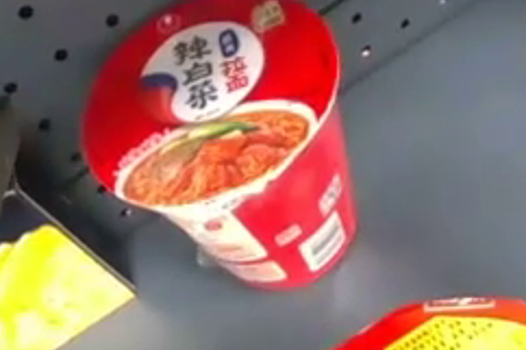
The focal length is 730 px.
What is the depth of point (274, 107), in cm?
24.8
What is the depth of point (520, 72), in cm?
35.2
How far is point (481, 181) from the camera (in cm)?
32.6
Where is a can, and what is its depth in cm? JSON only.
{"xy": [216, 148], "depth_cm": 24.6}
